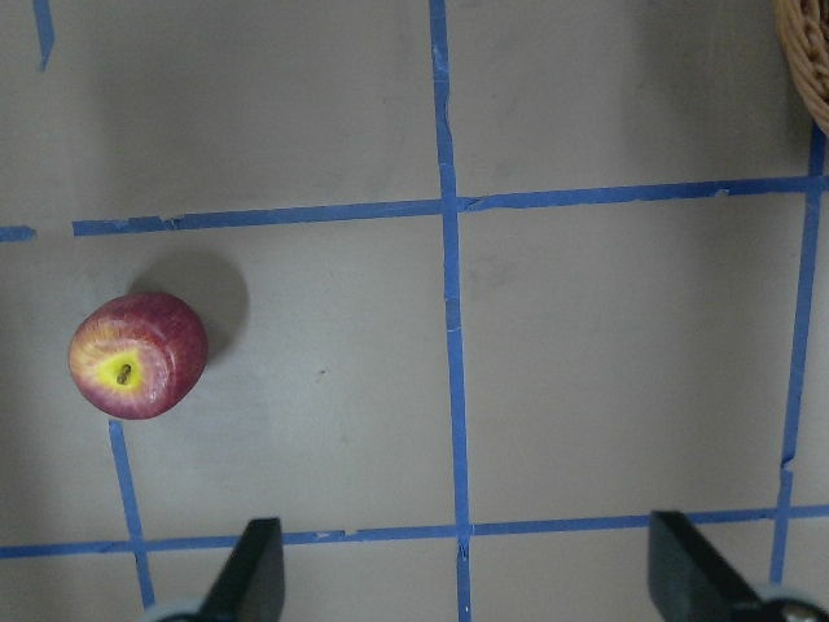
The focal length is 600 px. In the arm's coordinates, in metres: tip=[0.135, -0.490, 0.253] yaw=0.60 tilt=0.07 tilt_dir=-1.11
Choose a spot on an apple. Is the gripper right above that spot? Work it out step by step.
Apple: pixel (139, 350)
Where the gripper would land: (438, 328)
Error right in the picture ~ -0.176 m
Error up in the picture ~ 0.004 m
Picture right, in the arm's axes = (cos(yaw), sin(yaw)) = (cos(0.60), sin(0.60)) = (0.825, 0.565)
Picture up, in the arm's axes = (-sin(yaw), cos(yaw)) = (-0.565, 0.825)
Move = error right * picture right + error up * picture up = -0.176 * (0.825, 0.565) + 0.004 * (-0.565, 0.825) = (-0.147, -0.096) m
New position = tip + move = (0.135, -0.490) + (-0.147, -0.096) = (-0.012, -0.586) m
Length of the move = sqrt((-0.147)**2 + (-0.096)**2) = 0.176 m
Lined up (within 0.02 m)? 0.176 >= 0.02, so no
